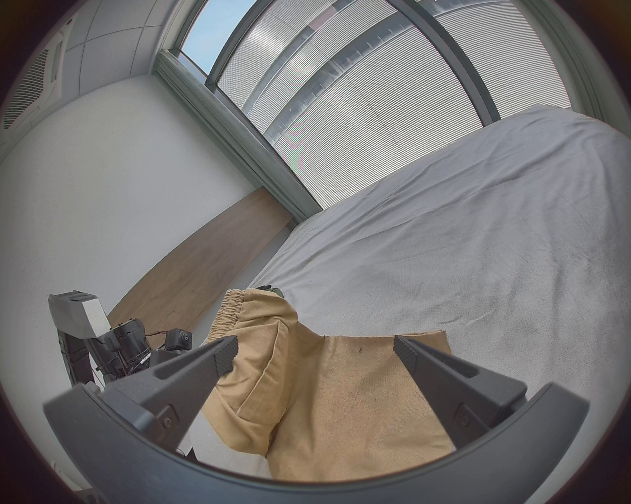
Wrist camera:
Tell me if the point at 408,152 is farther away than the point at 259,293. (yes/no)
Yes
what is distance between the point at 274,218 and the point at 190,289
Around 826 mm, point to point.
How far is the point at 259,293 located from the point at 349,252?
Just about 359 mm.
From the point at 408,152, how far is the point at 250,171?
approx 1213 mm
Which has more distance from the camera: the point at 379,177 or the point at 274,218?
Probably the point at 274,218.
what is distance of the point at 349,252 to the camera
Depth: 520 mm.
